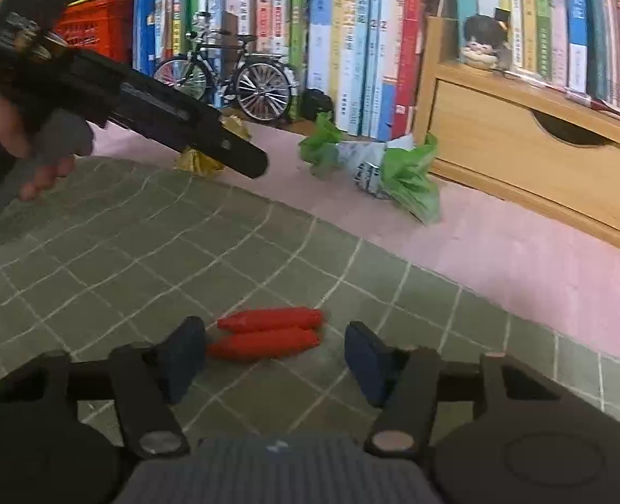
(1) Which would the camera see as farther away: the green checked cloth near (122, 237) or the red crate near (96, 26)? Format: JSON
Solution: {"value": "red crate"}
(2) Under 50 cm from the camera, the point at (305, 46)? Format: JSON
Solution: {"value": true}
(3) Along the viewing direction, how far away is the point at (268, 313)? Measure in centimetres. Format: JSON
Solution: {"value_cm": 16.7}
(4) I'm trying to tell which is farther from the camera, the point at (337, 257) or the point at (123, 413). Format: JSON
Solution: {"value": "point at (337, 257)"}
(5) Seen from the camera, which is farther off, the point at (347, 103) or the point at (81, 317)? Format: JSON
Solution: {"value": "point at (347, 103)"}
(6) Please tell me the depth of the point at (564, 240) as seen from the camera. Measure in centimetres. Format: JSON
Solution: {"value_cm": 24.4}
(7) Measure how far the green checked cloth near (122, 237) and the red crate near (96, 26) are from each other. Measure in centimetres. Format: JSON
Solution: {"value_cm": 37.4}
